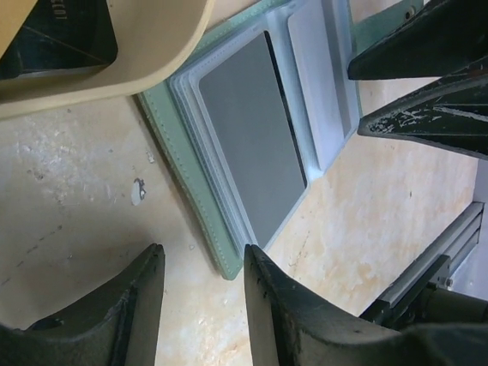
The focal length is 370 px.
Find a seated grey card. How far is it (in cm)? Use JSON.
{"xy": [240, 87], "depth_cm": 15.2}
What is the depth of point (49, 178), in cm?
11.9
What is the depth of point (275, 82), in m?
0.171
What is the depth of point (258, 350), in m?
0.107
